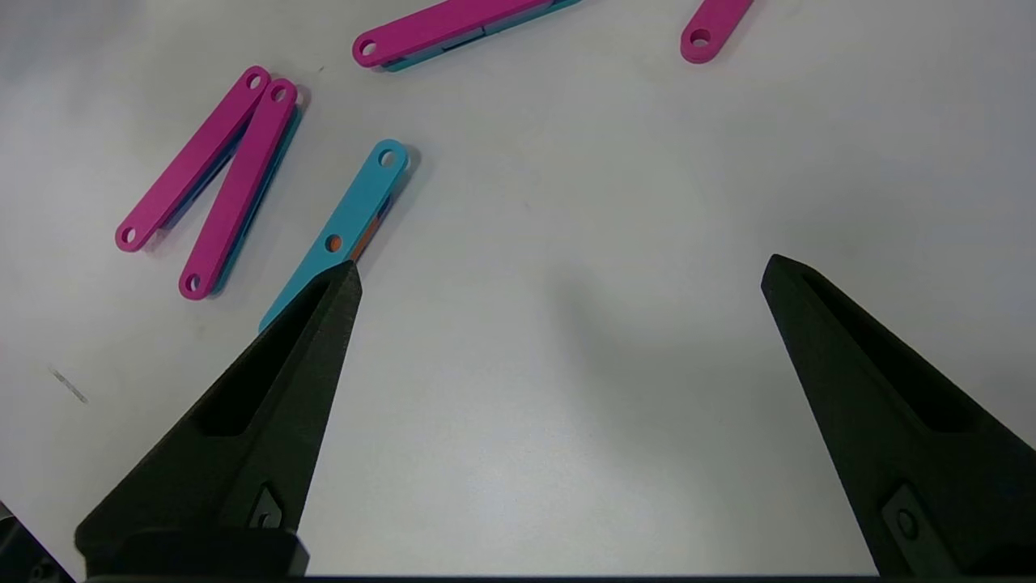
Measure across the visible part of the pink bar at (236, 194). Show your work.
Real size ≈ 12.8 cm
Opposite edges: (190, 298), (287, 80)
Size in the image = √((287 - 190)² + (298 - 80)²) = 239 px
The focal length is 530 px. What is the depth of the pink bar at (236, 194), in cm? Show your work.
Depth = focal length × real size / size in the image = 530 × 12.8 / 239 = 28.4 cm
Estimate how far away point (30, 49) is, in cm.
36.2
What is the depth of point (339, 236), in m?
0.259
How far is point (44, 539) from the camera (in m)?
0.286
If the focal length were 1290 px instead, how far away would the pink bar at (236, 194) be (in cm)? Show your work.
Depth = focal length × real size / size in the image = 1290 × 12.8 / 239 = 69.1 cm
